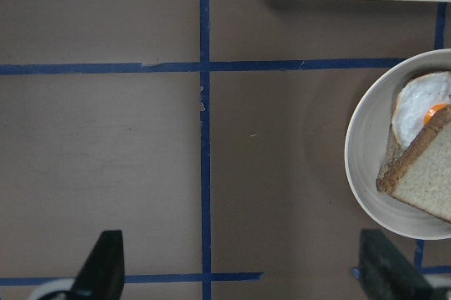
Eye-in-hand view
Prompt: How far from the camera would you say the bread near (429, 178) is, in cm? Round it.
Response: Maybe 38 centimeters.

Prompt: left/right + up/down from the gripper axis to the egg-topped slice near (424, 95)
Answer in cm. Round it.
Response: Shift 20 centimeters to the right and 4 centimeters up.

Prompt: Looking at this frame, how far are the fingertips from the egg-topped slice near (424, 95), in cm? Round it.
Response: I'd put it at 30 centimeters.

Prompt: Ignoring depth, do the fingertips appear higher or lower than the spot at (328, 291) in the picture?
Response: The fingertips are higher in the picture.

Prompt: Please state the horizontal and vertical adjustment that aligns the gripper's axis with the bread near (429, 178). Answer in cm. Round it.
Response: To line the gripper up with the bread near (429, 178) in its own frame, it should move 20 centimeters to the right and 4 centimeters down.

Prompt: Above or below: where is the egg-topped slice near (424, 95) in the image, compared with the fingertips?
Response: The egg-topped slice near (424, 95) appears above the fingertips in the image.

